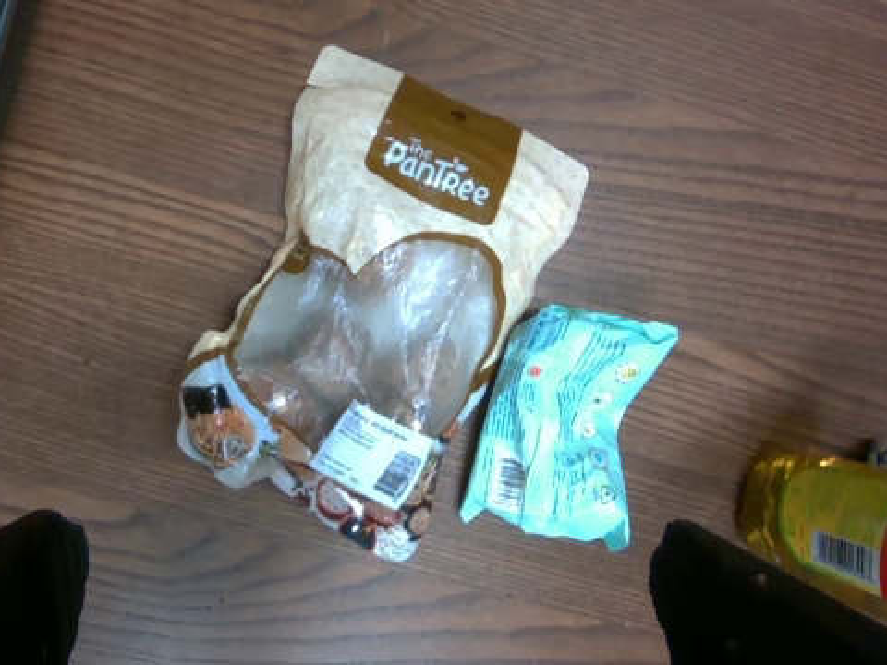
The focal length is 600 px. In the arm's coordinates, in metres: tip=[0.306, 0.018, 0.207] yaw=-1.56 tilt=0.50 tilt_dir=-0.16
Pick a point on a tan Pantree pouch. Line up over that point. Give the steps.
Tan Pantree pouch: pixel (331, 388)
Where the gripper would land: (323, 422)
Gap right in the picture ≈ 0.003 m
Gap up in the picture ≈ 0.016 m
Picture right, in the arm's axes = (cos(yaw), sin(yaw)) = (cos(-1.56), sin(-1.56)) = (0.011, -1.000)
Picture up, in the arm's axes = (-sin(yaw), cos(yaw)) = (1.000, 0.011)
Move = gap right * picture right + gap up * picture up = 0.003 * (0.011, -1.000) + 0.016 * (1.000, 0.011) = (0.016, -0.003) m
Goal = tip + move = (0.306, 0.018) + (0.016, -0.003) = (0.322, 0.015) m
Length of the move = sqrt(0.016^2 + (-0.003)^2) = 0.016 m
Lined up before the move (within 0.02 m)? 0.016 < 0.02, so yes
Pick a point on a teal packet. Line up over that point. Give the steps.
Teal packet: pixel (586, 357)
Where the gripper would land: (323, 422)
Gap right in the picture ≈ 0.124 m
Gap up in the picture ≈ 0.032 m
Picture right, in the arm's axes = (cos(yaw), sin(yaw)) = (cos(-1.56), sin(-1.56)) = (0.011, -1.000)
Picture up, in the arm's axes = (-sin(yaw), cos(yaw)) = (1.000, 0.011)
Move = gap right * picture right + gap up * picture up = 0.124 * (0.011, -1.000) + 0.032 * (1.000, 0.011) = (0.033, -0.124) m
Goal = tip + move = (0.306, 0.018) + (0.033, -0.124) = (0.339, -0.106) m
Length of the move = sqrt(0.033^2 + (-0.124)^2) = 0.128 m
Lined up before the move (within 0.02 m)? 0.128 >= 0.02, so no
